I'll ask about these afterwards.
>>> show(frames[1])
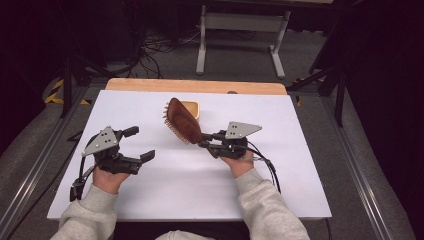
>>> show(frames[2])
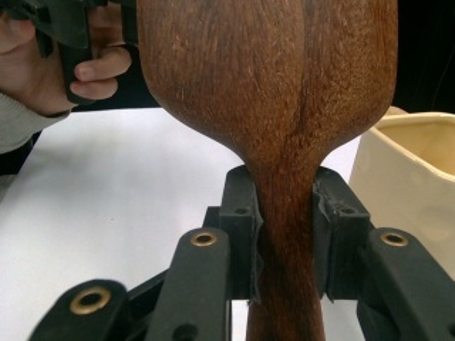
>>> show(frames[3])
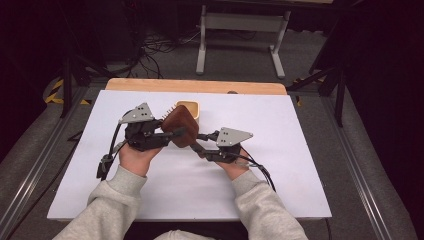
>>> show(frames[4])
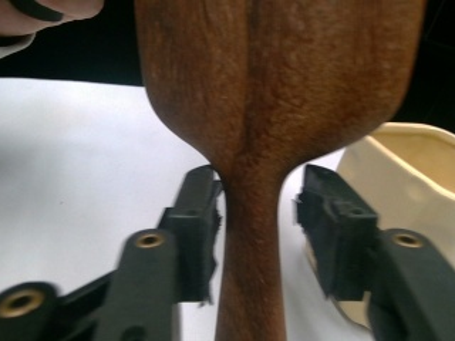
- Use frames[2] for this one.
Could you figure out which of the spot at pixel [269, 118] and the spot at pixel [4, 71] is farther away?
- Comparing how far the spot at pixel [269, 118] and the spot at pixel [4, 71] are from the camera, the farther is the spot at pixel [4, 71].
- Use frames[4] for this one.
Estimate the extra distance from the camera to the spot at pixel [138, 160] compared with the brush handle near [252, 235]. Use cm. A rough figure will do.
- The difference in camera distance, the spot at pixel [138, 160] minus the brush handle near [252, 235], is 22cm.
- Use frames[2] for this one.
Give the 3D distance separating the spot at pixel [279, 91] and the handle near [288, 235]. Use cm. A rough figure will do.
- The actual distance between the spot at pixel [279, 91] and the handle near [288, 235] is close to 4cm.
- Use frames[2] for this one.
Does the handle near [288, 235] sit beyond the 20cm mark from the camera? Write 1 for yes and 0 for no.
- 0
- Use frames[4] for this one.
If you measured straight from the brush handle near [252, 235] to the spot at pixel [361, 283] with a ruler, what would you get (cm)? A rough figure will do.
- In the real scene, the brush handle near [252, 235] and the spot at pixel [361, 283] are separated by 3cm, point to point.
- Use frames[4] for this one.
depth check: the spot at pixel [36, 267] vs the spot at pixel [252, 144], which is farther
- Of the spot at pixel [36, 267] and the spot at pixel [252, 144], the one sitting further away is the spot at pixel [36, 267].
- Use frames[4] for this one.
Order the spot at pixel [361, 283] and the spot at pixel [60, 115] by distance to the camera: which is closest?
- Weighing the spot at pixel [361, 283] against the spot at pixel [60, 115] for camera distance, the nearer is the spot at pixel [361, 283].
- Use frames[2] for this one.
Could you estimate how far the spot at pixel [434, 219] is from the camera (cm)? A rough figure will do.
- The spot at pixel [434, 219] sits 15cm from the camera.
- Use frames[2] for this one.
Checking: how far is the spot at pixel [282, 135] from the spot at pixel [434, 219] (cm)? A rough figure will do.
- The 3D distance between the spot at pixel [282, 135] and the spot at pixel [434, 219] comes to 12cm.
